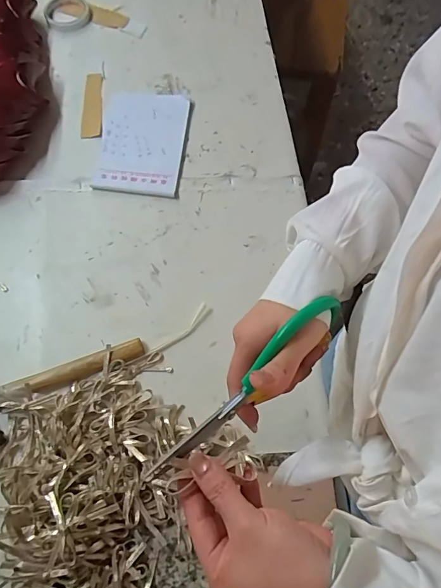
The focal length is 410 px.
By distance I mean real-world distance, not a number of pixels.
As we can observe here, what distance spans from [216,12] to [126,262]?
59.6cm

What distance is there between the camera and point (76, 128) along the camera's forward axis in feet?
2.531

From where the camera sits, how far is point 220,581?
0.256m

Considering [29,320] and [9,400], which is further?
[29,320]

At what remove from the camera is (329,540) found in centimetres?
26.4

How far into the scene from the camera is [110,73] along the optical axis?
81.5 cm

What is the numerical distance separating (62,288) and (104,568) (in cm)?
38.6

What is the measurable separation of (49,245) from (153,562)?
1.569 feet

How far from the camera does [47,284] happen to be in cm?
62.9

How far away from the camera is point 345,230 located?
13.34 inches

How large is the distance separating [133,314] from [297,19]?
1.007 metres

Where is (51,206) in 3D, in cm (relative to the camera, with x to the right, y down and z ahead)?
(-28.7, -14.9, 68.5)

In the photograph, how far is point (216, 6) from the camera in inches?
34.34

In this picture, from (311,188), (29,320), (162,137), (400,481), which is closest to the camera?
(400,481)

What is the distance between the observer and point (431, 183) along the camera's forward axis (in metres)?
0.243

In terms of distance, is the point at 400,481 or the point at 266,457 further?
the point at 266,457

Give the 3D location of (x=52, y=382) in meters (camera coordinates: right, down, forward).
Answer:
(-0.237, 0.125, 0.561)

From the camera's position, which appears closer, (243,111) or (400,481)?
(400,481)

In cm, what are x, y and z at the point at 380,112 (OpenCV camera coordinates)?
(65.7, -74.7, 174.0)

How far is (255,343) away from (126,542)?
13.18 inches

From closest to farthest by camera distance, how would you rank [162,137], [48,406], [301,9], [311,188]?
[48,406], [162,137], [301,9], [311,188]

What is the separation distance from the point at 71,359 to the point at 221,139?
0.464 metres

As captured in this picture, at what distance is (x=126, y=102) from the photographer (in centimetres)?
77.2
